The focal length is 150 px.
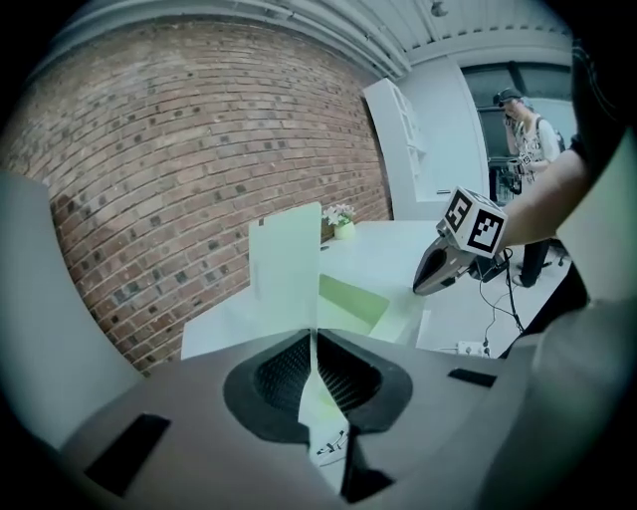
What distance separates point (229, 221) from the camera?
57.7 centimetres

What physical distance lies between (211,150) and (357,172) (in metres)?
0.997

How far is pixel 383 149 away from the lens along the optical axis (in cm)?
116.0

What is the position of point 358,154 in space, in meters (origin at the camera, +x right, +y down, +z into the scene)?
(0.362, -0.815, 1.065)

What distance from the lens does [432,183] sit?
162.2 centimetres

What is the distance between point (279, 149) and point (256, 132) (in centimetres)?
14.1

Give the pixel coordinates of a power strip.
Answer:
(466, 349)

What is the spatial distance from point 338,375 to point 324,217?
2.509 ft

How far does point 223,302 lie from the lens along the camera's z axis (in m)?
0.569

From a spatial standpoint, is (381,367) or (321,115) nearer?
(381,367)

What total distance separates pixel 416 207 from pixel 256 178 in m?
1.355

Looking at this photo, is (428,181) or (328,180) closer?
(328,180)

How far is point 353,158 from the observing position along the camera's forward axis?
1030 mm

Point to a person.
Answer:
[522, 130]

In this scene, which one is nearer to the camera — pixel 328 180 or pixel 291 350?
pixel 291 350

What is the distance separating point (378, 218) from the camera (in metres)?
1.337

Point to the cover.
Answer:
(286, 260)

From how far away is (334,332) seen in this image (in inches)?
3.81

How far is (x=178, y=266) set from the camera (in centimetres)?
46.8

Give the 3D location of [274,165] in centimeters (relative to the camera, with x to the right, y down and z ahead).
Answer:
(-19.6, -43.8, 66.4)
